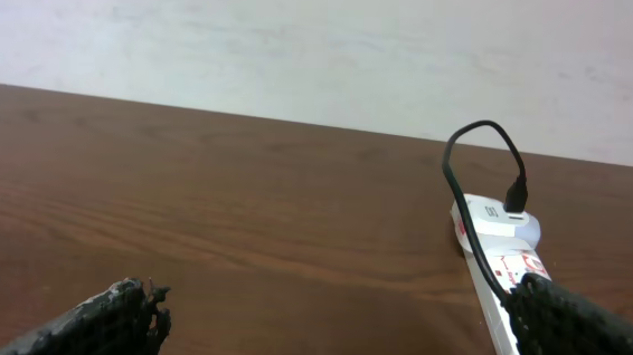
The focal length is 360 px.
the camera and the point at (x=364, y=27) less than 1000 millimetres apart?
yes
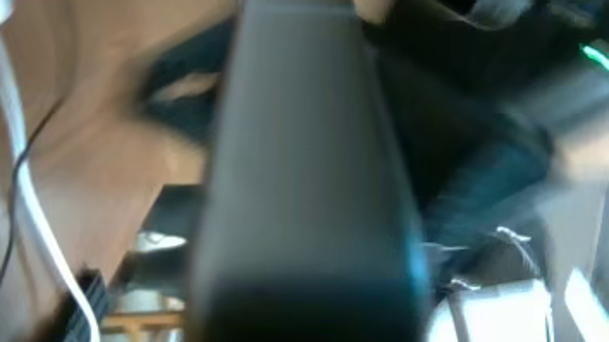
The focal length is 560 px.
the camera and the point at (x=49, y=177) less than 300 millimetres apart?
no
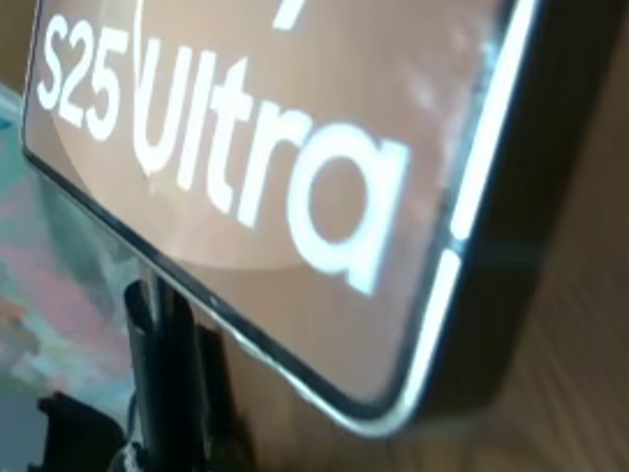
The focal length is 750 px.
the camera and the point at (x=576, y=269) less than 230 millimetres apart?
no
